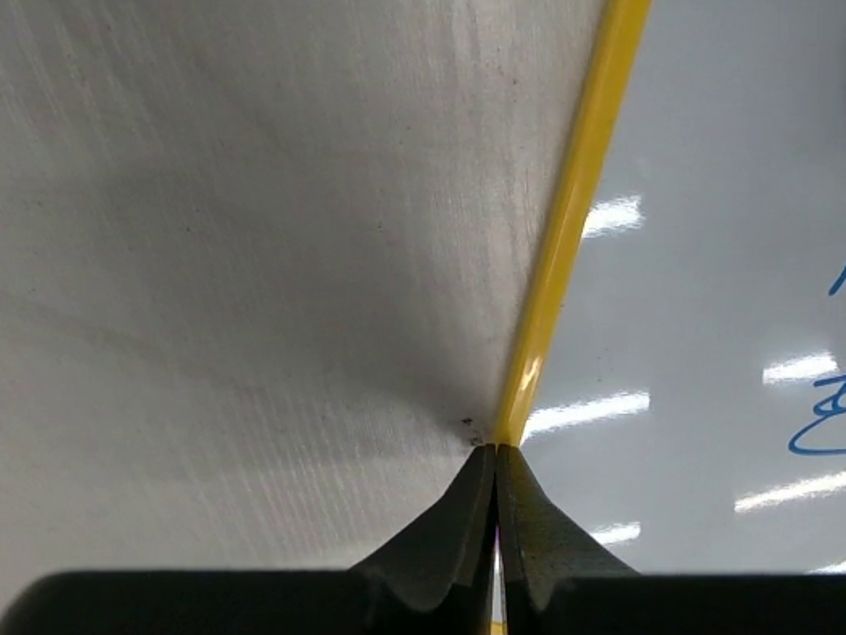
Where does the whiteboard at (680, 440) sit, left or right, with respect to the gripper?
a: left b: right
Answer: b: right
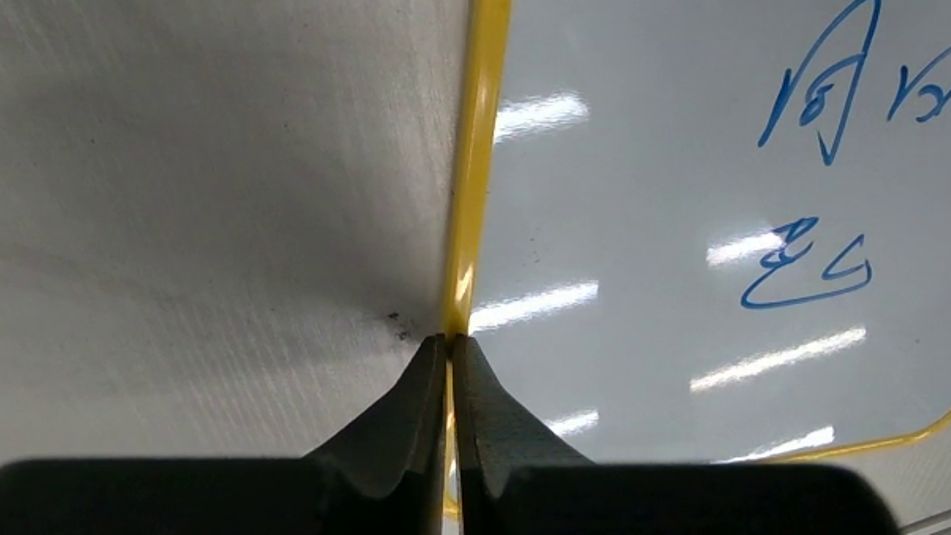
Where does the whiteboard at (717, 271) sit, left or right, with respect to the gripper?
a: right b: left
Answer: a: right
